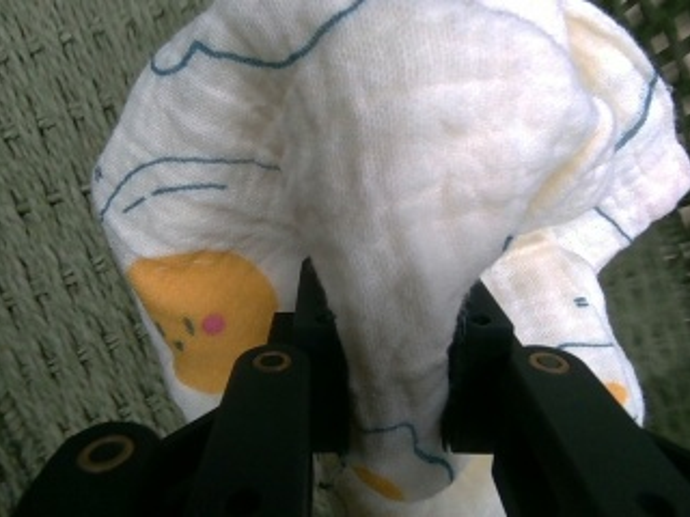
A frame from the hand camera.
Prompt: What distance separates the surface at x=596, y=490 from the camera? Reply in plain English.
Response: Somewhere near 5 cm.

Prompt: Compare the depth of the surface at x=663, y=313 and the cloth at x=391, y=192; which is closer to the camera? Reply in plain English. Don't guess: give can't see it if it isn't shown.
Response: It's the cloth at x=391, y=192.

